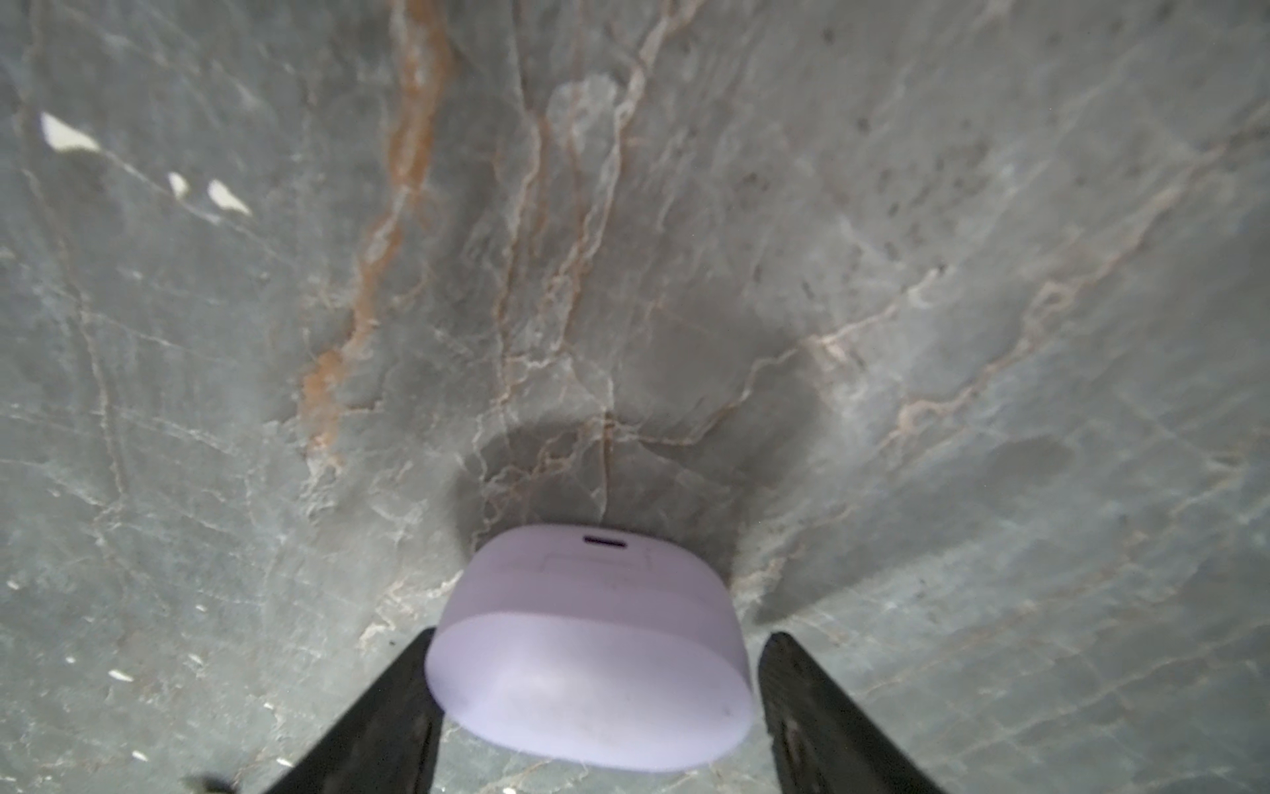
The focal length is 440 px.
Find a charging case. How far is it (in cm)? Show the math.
Pixel: (589, 663)
Edges: (441, 618), (748, 674)
Apparent span = √((748 - 441)² + (674 - 618)²) = 312 px
True span ≈ 5.5 cm
Distance from the camera = focal length × true span / apparent span = 440 × 5.5 / 312 = 7.8 cm
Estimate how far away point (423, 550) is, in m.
0.102
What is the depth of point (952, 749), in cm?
11.6
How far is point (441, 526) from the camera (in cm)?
9.8
